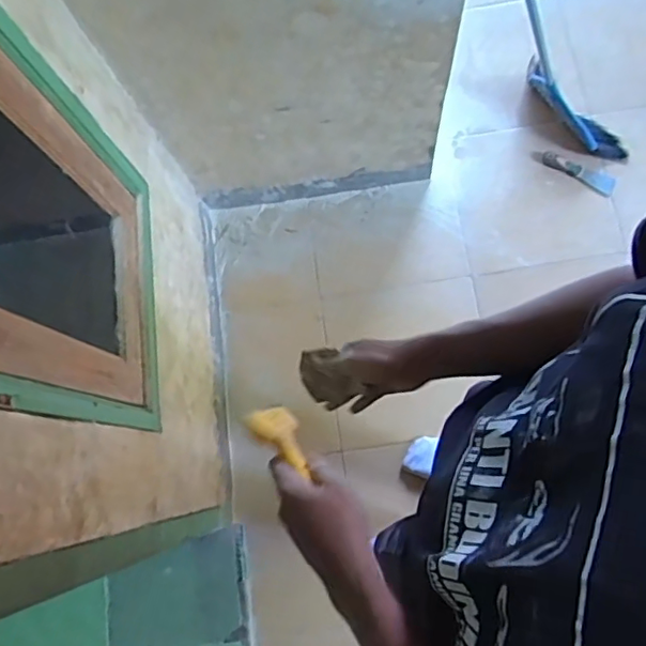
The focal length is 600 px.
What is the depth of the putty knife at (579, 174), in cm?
156.9
